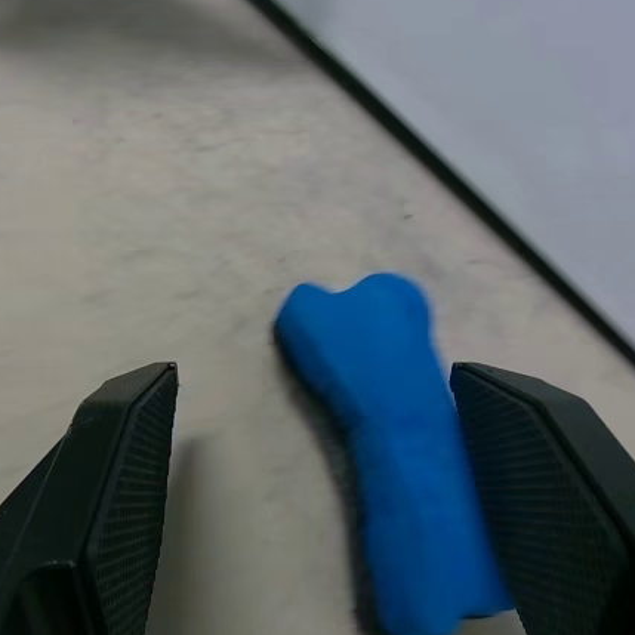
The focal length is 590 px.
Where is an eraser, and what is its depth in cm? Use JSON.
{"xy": [394, 447], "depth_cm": 10.9}
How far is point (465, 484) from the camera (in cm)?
10.2
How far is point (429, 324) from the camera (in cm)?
13.3
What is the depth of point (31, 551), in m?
0.06
